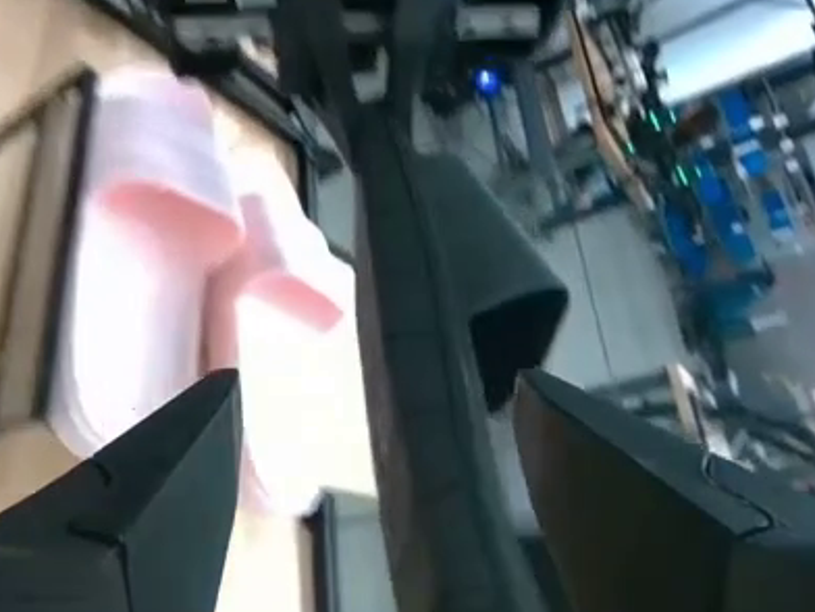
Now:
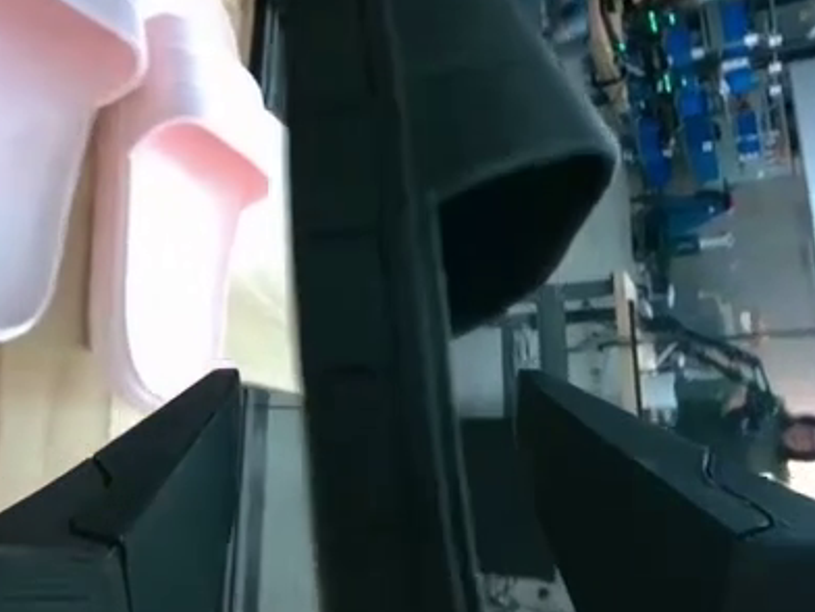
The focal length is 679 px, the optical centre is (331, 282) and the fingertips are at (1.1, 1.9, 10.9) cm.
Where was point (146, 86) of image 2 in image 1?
[242, 250]
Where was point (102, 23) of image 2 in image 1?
[214, 209]
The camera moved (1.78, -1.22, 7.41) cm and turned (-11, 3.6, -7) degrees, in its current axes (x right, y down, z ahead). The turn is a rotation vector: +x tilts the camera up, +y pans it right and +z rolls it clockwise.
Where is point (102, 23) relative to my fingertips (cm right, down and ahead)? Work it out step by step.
Match in image 1: (214, 209)
Lens distortion: small
Corrected for the turn = (214, 209) rotated by (11, -3.6, 7) degrees = (182, 54)
Parallax in x = 182 − 102 = 80 px
Pixels from centre = 182 − 331 = -149 px
Depth = (focal length × move right − pixels from centre × move ahead) / parallax = (679 × 1.78 − (-149) × 7.41) / 80 = (1208.62 − (-1104.09)) / 80 = 2312.71 / 80 = 28.9 cm
Right of the camera = (x − centre x) × depth / focal length = (102 − 331) × 28.9 / 679 = -9.7 cm
Down from the camera = (y − centre y) × depth / focal length = (23 − 282) × 28.9 / 679 = -11.0 cm
Offset = (right, down, depth) − fingertips = (-9.7, -11.0, 28.9) − (1.1, 1.9, 10.9) = (-10.8, -12.9, 18.0) cm
Is that point where the fingertips would close? no
